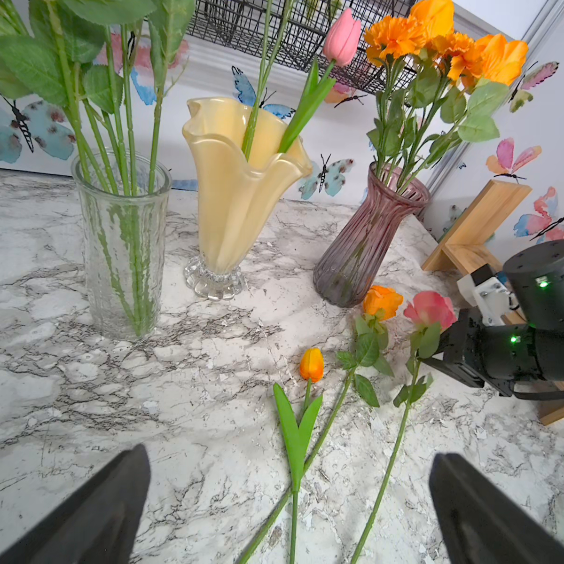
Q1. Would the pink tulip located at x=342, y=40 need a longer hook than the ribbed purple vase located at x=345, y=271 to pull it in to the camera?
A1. No.

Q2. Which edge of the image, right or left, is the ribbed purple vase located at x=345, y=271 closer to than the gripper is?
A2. Right.

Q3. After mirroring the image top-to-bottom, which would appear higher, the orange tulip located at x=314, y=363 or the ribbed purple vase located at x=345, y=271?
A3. The orange tulip.

